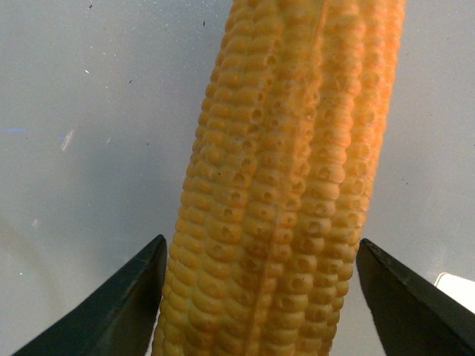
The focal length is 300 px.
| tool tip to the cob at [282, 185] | 4.0 cm |
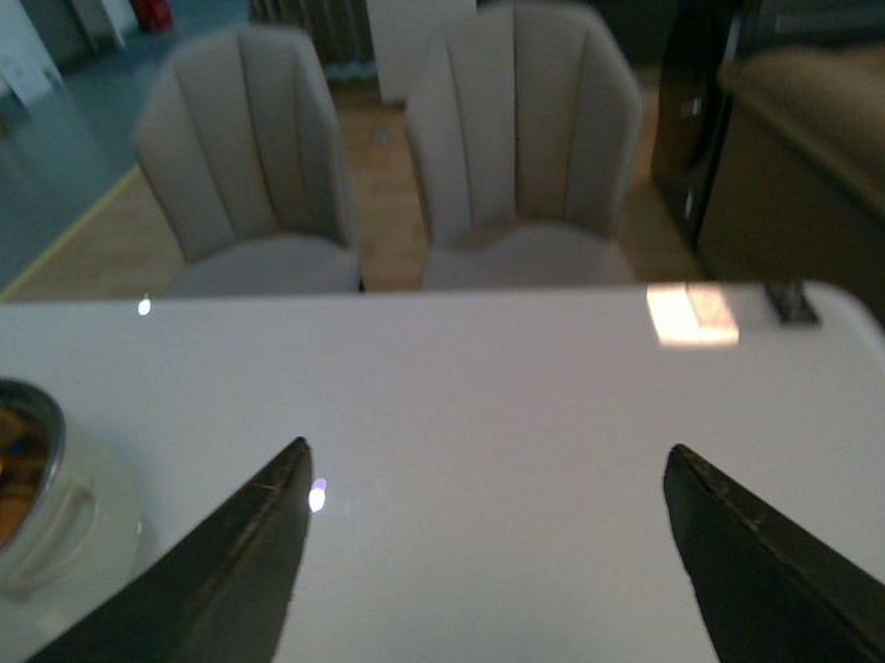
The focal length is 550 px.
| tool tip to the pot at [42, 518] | 38.2 cm |
